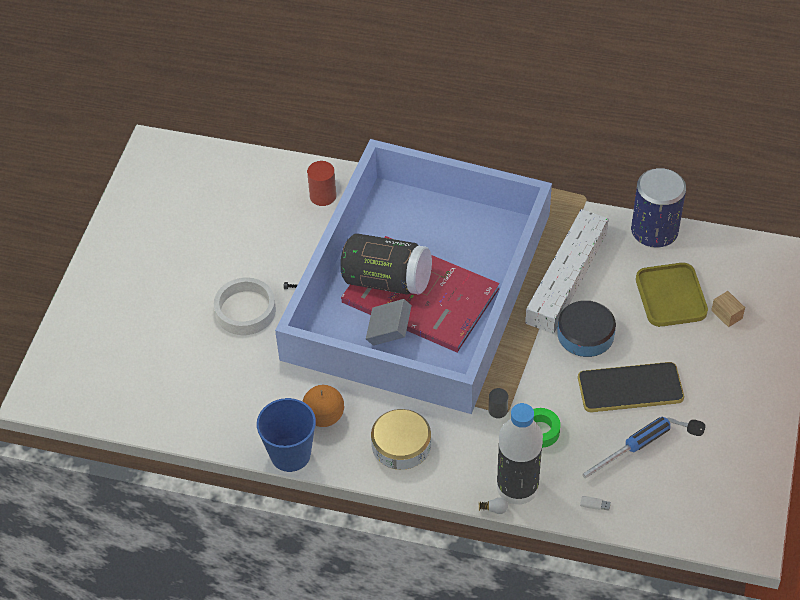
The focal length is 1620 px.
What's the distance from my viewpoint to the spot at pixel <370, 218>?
2.57 meters.
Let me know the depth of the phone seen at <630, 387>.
2.35 meters.
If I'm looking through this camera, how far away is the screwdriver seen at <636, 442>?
2.28 meters.
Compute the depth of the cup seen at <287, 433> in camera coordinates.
2.31 meters.
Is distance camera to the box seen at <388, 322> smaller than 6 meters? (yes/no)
Yes.
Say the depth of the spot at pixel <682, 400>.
2.34 meters.
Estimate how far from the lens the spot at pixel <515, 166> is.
3.81 meters.
